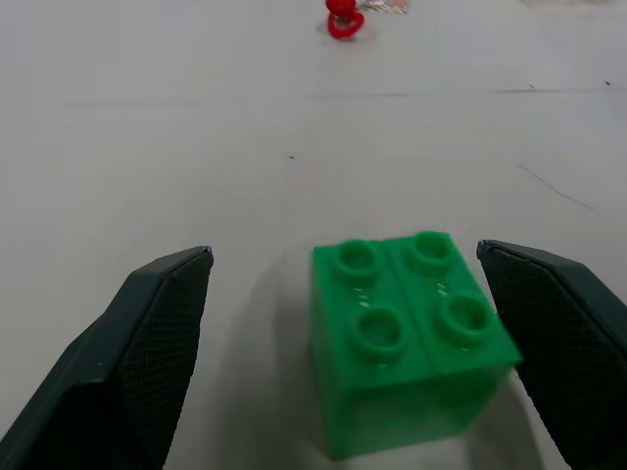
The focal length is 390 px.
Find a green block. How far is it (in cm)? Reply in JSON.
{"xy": [412, 348], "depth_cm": 7.1}
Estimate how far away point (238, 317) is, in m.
0.110
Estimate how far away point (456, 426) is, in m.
0.087
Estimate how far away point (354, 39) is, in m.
0.268
